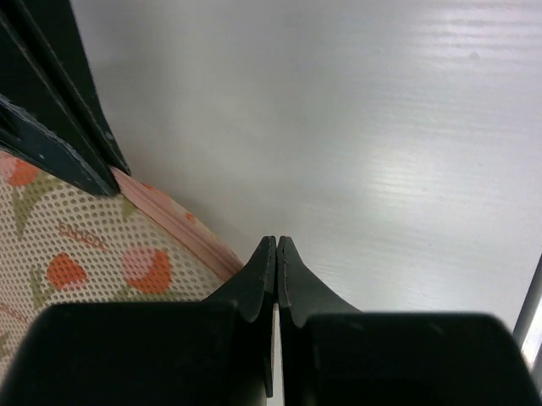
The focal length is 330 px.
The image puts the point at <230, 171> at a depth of 18.8 centimetres.
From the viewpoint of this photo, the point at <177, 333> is 3.3 centimetres away.
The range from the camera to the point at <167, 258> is 13.3 centimetres.
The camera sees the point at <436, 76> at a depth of 15.5 centimetres.
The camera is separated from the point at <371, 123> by 16.7 centimetres.
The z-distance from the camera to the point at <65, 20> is 10.6 centimetres.
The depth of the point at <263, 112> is 17.7 centimetres.
